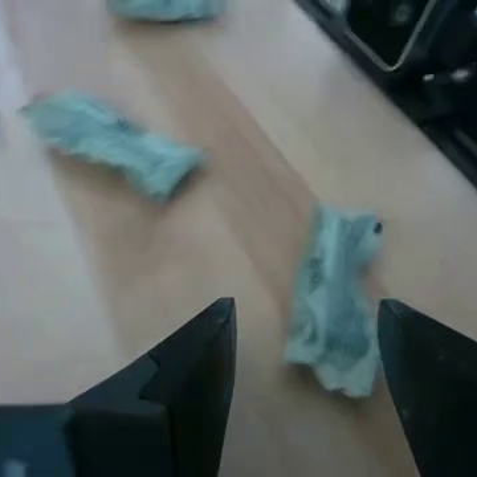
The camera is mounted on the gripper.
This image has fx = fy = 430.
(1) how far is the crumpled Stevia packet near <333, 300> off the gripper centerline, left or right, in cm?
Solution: Right: 0.8 centimeters.
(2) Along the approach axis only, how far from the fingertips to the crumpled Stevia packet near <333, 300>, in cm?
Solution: 1.4 centimeters.
